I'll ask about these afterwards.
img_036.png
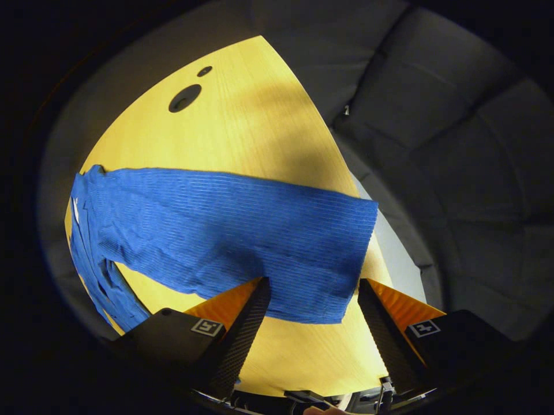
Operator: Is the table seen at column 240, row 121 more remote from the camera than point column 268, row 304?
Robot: Yes
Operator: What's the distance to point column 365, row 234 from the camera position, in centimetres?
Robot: 13.2 cm
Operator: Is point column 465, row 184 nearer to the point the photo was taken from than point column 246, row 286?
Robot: No
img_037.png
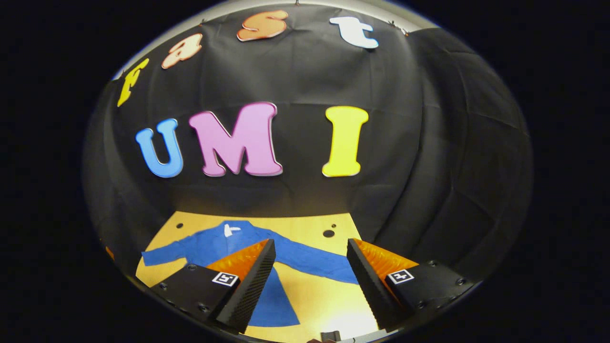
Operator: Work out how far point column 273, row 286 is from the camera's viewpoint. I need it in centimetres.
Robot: 37.9 cm
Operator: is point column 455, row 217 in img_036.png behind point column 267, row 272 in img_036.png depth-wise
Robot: Yes
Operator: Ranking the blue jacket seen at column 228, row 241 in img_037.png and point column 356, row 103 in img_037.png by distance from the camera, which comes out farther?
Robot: The blue jacket seen at column 228, row 241 in img_037.png
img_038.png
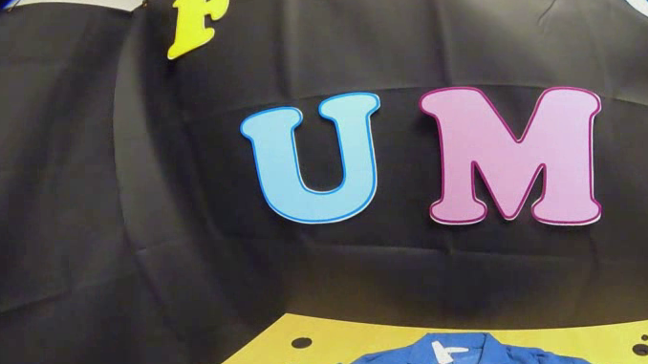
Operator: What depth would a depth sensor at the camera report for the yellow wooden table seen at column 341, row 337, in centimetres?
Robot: 70.6 cm
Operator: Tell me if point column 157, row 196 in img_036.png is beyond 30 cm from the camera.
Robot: No
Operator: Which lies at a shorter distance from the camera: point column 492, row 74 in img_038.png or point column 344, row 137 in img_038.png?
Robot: Point column 492, row 74 in img_038.png
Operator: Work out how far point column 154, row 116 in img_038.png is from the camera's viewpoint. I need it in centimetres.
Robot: 86.8 cm
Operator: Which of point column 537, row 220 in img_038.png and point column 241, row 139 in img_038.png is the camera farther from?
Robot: Point column 241, row 139 in img_038.png
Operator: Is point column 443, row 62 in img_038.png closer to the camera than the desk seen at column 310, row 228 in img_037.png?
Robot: Yes
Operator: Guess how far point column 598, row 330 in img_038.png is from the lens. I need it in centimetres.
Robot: 44.4 cm
